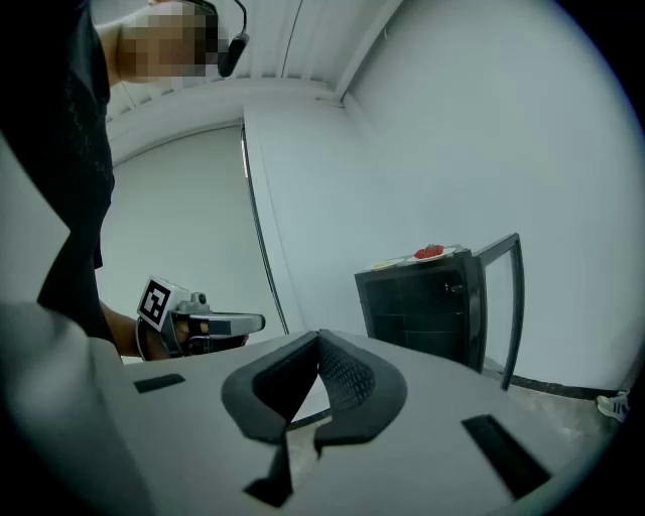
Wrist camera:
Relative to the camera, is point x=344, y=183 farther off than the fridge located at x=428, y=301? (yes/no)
Yes.
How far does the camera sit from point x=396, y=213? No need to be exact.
110 cm.
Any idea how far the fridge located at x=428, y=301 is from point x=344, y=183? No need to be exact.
96 cm.
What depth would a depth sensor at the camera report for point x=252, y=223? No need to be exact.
96 cm.
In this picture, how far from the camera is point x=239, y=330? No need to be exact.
18 cm.
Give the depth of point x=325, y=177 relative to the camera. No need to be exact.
104 cm.
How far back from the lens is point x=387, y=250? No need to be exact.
111 cm.
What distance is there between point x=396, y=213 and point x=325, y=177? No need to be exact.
61 cm.
